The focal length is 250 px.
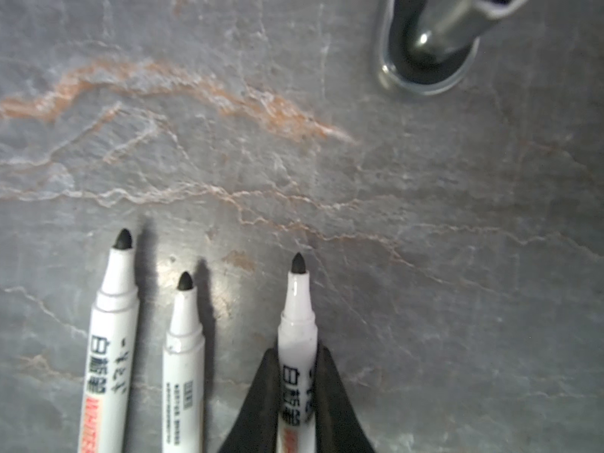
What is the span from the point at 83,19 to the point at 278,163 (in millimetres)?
76

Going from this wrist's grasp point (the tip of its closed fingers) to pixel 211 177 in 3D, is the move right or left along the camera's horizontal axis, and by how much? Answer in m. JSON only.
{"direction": "left", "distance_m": 0.028}

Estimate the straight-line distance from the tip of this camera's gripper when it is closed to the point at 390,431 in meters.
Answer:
0.045

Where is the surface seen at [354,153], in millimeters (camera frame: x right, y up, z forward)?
(17, 23, 85)

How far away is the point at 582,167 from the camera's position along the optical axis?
87 mm

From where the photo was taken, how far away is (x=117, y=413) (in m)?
0.092

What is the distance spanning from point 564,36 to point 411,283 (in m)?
0.086

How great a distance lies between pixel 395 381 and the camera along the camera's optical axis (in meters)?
0.098

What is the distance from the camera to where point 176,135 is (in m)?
0.083

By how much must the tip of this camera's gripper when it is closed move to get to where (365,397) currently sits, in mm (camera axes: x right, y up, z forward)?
(27, -12, 2)

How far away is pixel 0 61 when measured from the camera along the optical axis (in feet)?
0.259

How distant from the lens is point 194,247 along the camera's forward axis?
0.292 feet

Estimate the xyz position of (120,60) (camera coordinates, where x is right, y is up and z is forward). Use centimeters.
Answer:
(-5.9, 5.1, 7.9)

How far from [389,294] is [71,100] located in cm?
12.6

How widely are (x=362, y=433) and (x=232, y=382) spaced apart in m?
0.055

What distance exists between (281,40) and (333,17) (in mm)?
17

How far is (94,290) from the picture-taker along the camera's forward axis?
9.1 centimetres

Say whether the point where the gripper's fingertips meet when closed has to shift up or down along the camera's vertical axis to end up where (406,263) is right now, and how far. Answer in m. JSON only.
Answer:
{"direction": "up", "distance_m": 0.036}

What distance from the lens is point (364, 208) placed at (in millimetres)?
88

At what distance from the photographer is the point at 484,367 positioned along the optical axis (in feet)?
0.320

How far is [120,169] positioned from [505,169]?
5.12 inches

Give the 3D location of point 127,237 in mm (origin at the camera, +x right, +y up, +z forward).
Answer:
(-59, -3, 84)
